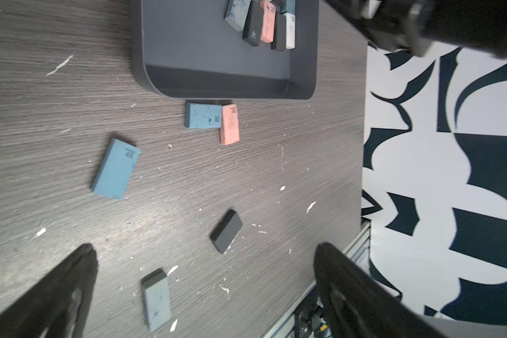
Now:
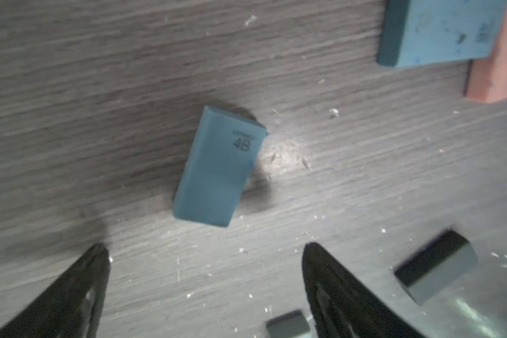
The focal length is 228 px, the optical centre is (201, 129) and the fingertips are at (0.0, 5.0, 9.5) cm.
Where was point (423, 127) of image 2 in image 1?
[207, 155]
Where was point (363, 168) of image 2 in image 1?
[185, 174]
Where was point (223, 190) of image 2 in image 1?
[119, 178]
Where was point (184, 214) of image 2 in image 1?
[98, 192]
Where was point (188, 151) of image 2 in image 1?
[102, 160]
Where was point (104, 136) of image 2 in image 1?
[58, 149]
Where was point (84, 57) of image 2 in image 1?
[57, 111]
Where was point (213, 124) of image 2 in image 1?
[116, 144]
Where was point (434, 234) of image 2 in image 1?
[224, 212]
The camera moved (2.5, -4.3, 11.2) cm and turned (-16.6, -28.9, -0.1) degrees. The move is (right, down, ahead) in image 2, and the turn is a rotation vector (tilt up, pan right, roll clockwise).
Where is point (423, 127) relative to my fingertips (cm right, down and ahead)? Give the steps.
Match in image 1: (207, 155)
Lens distortion: small
Without the rotation = (207, 155) rotated by (16.6, 28.9, 0.1) degrees = (336, 86)
Parallax in x = 336 − 423 = -87 px
Pixels from centre = 336 − 201 = 135 px
Depth = (focal length × move right − pixels from centre × move ahead) / parallax = (228 × 2.5 − 135 × 11.2) / (-87) = (570 − 1512) / (-87) = -942 / (-87) = 10.8 cm
Right of the camera = (x − centre x) × depth / focal length = (423 − 201) × 10.8 / 228 = 10.5 cm
Down from the camera = (y − centre y) × depth / focal length = (127 − 129) × 10.8 / 228 = -0.1 cm
Offset = (right, down, depth) − fingertips = (10.5, -0.1, 10.8) − (0.0, 5.0, 9.5) = (10.5, -5.1, 1.3) cm
Would the fingertips close on that exact spot? no
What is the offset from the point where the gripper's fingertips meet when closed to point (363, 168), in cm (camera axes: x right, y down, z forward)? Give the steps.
Match in image 1: (185, 174)
Lens distortion: small
Without the rotation = (185, 174) rotated by (16.6, 28.9, 0.1) degrees = (307, 107)
Parallax in y = 107 − 168 = -61 px
Pixels from centre = 107 − 129 = -22 px
Depth = (focal length × move down − pixels from centre × move ahead) / parallax = (228 × (-4.3) − (-22) × 11.2) / (-61) = (-980.4 − (-246.4)) / (-61) = -734 / (-61) = 12.0 cm
Right of the camera ≈ 8.5 cm
Down from the camera ≈ 1.9 cm
Offset = (right, down, depth) − fingertips = (8.5, 1.9, 12.0) − (0.0, 5.0, 9.5) = (8.5, -3.1, 2.5) cm
Would the fingertips close on that exact spot? no
